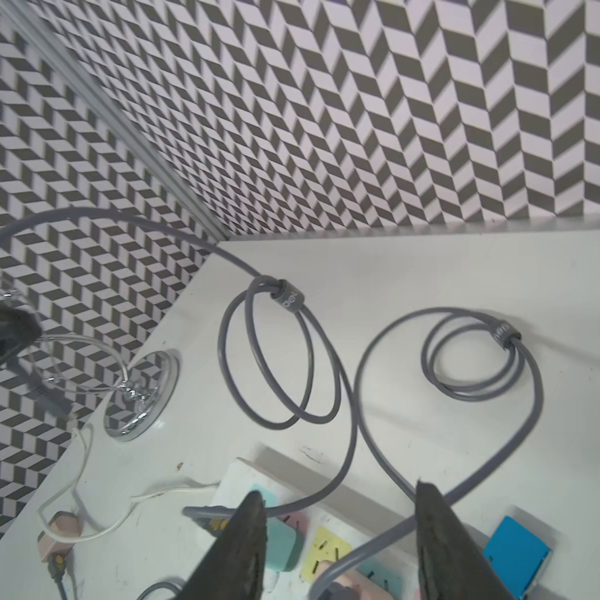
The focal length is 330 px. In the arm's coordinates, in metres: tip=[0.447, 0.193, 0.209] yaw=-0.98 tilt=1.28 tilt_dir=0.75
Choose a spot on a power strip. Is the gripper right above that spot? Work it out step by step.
Power strip: pixel (331, 536)
Spot straight below the gripper: (464, 599)
Gap right in the picture ≈ -0.085 m
Gap up in the picture ≈ 0.038 m
Picture right, in the arm's axes = (cos(yaw), sin(yaw)) = (cos(-0.98), sin(-0.98)) = (0.557, -0.830)
Picture up, in the arm's axes = (-sin(yaw), cos(yaw)) = (0.830, 0.557)
Move = gap right × picture right + gap up × picture up = -0.085 × (0.557, -0.830) + 0.038 × (0.830, 0.557) = (-0.016, 0.092) m
Target = tip + move = (0.447, 0.193) + (-0.016, 0.092) = (0.431, 0.285) m
Distance to move = √((-0.016)² + 0.092²) = 0.093 m
Lined up (within 0.02 m)? 0.093 ≥ 0.02, so no
